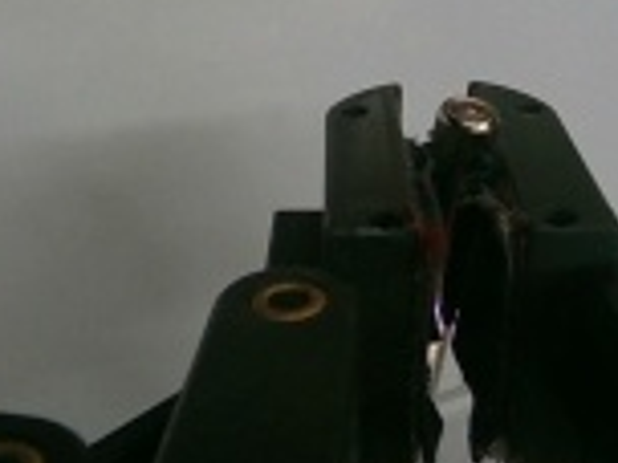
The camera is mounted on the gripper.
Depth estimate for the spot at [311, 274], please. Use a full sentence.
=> Looking through the camera, the spot at [311, 274] is about 3.1 in away.
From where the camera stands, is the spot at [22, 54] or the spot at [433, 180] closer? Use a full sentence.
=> Of the two, the spot at [22, 54] and the spot at [433, 180], the one nearest the camera is the spot at [433, 180].
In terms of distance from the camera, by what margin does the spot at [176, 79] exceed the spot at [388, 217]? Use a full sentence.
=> The depth gap between the spot at [388, 217] and the farther spot at [176, 79] is 2.4 in.
